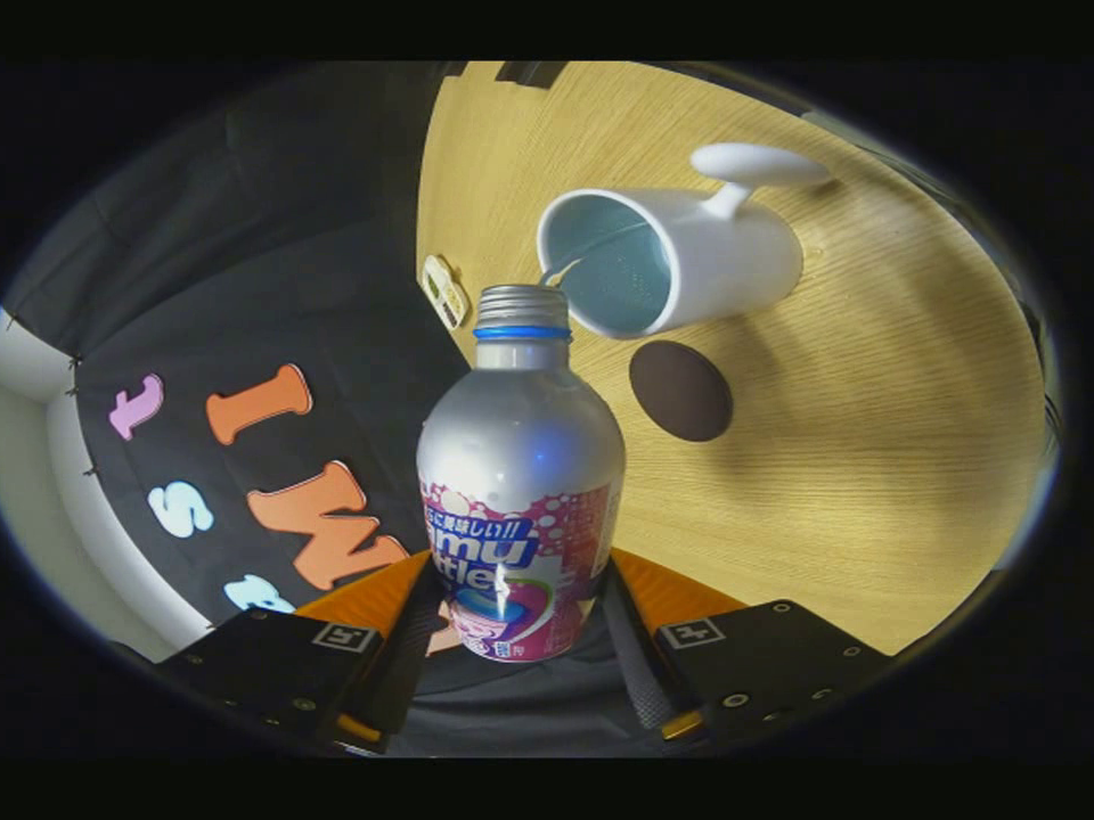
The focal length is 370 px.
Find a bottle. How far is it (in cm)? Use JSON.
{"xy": [521, 445], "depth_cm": 9.4}
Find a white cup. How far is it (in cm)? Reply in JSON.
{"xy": [687, 254], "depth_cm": 9.2}
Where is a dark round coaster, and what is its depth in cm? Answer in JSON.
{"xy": [677, 383], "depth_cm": 22.0}
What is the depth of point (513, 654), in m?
0.116
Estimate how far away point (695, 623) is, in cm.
7.2
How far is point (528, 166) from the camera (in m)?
0.225
